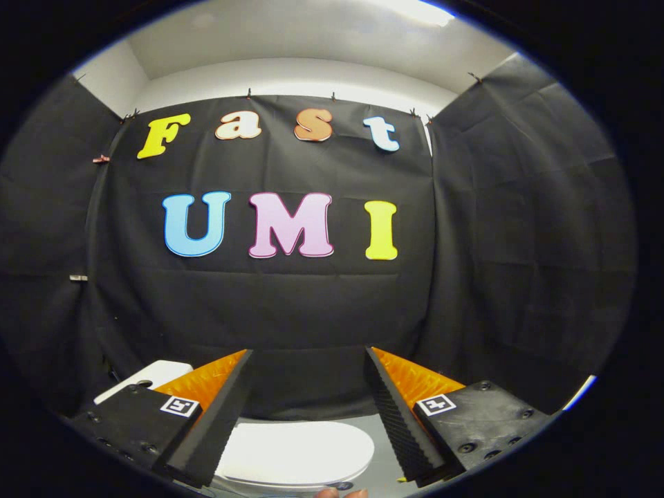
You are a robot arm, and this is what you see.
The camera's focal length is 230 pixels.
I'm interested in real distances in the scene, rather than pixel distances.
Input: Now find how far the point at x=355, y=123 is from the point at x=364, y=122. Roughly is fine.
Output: approx. 63 mm
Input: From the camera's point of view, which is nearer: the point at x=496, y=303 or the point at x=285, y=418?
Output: the point at x=496, y=303
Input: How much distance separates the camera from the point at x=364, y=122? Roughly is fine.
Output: approx. 1129 mm
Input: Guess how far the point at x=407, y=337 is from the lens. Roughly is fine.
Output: approx. 1026 mm
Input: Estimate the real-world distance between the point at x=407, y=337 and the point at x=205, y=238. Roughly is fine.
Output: approx. 1094 mm
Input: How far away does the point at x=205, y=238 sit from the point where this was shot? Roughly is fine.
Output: approx. 852 mm
